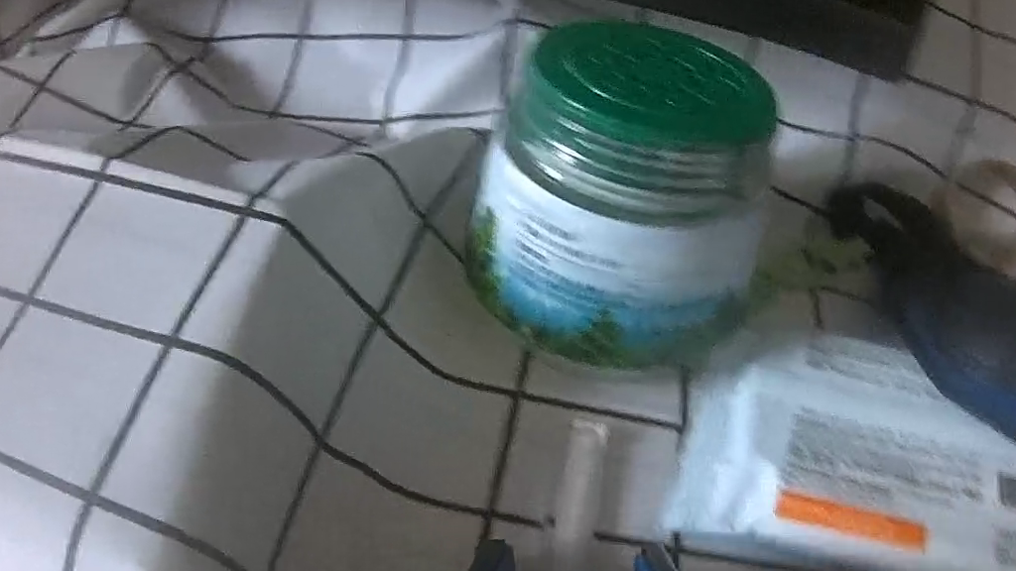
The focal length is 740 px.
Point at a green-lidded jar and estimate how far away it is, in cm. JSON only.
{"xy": [616, 224], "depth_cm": 16.8}
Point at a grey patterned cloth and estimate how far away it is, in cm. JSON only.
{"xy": [136, 345], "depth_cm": 14.4}
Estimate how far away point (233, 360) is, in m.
0.15
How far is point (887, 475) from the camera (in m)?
0.18
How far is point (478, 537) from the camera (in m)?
0.18
